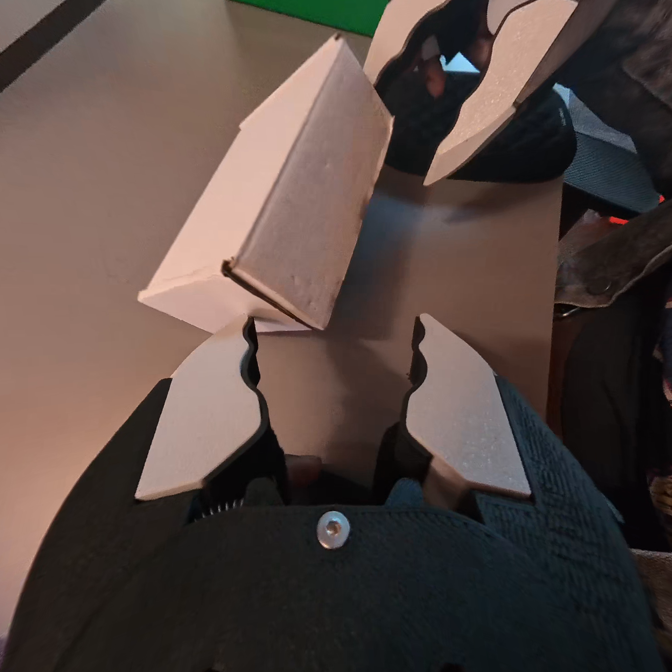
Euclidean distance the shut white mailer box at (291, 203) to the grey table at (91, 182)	249 millimetres.
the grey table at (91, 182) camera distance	251 millimetres.
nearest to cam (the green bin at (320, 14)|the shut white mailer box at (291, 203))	The shut white mailer box.
